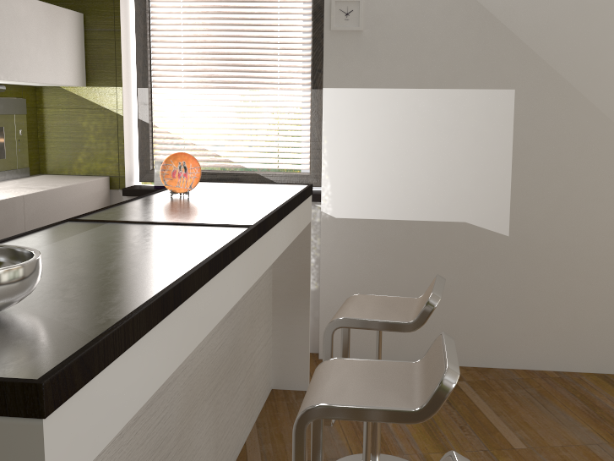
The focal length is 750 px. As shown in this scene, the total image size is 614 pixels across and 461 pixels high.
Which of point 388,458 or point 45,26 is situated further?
point 45,26

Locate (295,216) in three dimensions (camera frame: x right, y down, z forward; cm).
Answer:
(-5, -6, 339)

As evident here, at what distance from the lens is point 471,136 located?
14.1 feet

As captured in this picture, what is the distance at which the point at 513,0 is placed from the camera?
415 cm

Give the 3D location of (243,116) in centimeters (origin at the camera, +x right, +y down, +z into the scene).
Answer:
(-40, -72, 476)

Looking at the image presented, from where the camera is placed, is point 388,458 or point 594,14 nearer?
point 388,458

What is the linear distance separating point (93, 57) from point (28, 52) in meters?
0.71

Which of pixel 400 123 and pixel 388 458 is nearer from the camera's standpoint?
pixel 388 458

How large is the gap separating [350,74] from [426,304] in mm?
1971

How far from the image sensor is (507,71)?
13.8 feet

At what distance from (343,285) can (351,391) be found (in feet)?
8.01

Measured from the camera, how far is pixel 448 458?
4.85 feet

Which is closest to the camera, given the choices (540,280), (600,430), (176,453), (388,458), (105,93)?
(176,453)

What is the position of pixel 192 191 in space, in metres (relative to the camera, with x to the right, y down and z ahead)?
(-0.53, -0.18, 3.54)

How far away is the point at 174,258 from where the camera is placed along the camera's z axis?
1.97 metres

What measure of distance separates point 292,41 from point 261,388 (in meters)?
2.14

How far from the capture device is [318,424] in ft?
7.93

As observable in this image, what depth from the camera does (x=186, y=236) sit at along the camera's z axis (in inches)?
90.7

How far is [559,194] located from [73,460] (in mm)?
3637

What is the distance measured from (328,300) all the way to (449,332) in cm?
76

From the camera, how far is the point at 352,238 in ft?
14.7

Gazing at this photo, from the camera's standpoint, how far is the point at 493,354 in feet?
14.7

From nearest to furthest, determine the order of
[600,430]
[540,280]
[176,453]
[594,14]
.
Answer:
1. [176,453]
2. [600,430]
3. [594,14]
4. [540,280]
